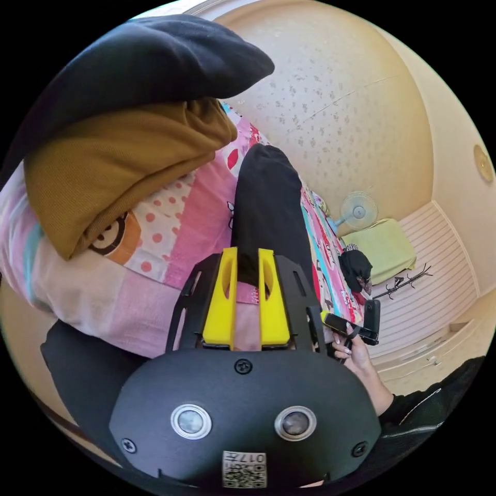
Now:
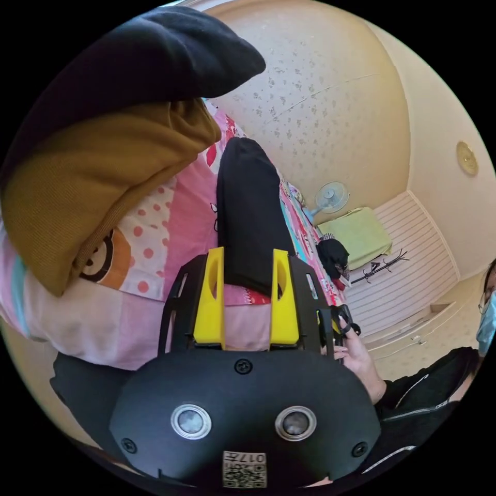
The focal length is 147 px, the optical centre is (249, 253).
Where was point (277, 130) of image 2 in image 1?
[300, 139]
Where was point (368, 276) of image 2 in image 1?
[391, 292]
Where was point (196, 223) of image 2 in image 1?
[210, 218]
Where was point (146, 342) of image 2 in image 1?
[141, 321]
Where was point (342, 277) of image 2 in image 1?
[363, 291]
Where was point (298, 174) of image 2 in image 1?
[323, 183]
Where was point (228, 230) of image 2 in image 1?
[242, 227]
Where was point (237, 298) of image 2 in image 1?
[245, 296]
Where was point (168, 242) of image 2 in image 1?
[178, 231]
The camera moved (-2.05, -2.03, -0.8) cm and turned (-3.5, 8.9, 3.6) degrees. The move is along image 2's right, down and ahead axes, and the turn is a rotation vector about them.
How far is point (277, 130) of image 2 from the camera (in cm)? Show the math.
Same point in image 1: (300, 139)
Lens distortion: too large to triangulate
Depth by eye ≈ 139.3 cm
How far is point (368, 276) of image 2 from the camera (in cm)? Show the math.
Same point in image 1: (391, 292)
Lens distortion: too large to triangulate
Depth by eye ≈ 237.4 cm
